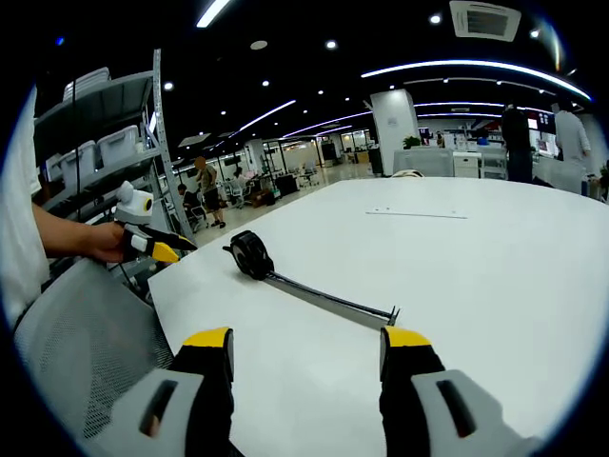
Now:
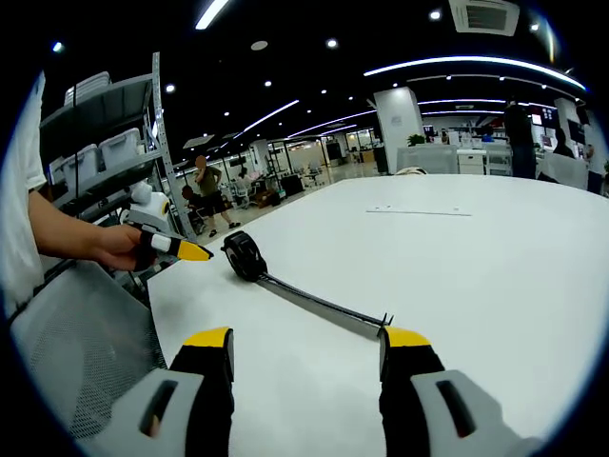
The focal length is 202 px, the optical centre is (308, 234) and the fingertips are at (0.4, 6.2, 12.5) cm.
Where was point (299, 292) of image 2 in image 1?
[308, 289]
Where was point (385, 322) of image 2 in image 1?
[393, 315]
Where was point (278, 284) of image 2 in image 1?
[286, 281]
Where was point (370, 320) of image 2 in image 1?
[380, 313]
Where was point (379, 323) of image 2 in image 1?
[388, 315]
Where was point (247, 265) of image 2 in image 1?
[255, 264]
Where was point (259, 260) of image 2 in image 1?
[266, 259]
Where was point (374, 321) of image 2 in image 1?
[383, 314]
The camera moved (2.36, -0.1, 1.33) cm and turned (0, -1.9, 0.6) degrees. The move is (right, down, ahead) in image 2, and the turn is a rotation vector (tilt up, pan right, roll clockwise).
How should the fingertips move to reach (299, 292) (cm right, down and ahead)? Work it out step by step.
Match in image 1: (308, 289)
Lens distortion: too large to triangulate
Depth by eye ~ 27.0 cm
Right of the camera ~ -1.2 cm
Down from the camera ~ 8.0 cm
Offset = (right, down, depth) - fingertips = (-1.2, 8.0, 27.0) - (0.4, 6.2, 12.5) = (-1.6, 1.8, 14.5) cm
Between the fingers? no
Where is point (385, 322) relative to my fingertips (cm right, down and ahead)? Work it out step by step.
Match in image 1: (393, 315)
Lens distortion: too large to triangulate
Depth by eye ~ 19.4 cm
Right of the camera ~ 8.5 cm
Down from the camera ~ 9.5 cm
Offset = (right, down, depth) - fingertips = (8.5, 9.5, 19.4) - (0.4, 6.2, 12.5) = (8.1, 3.3, 6.9) cm
Between the fingers? no
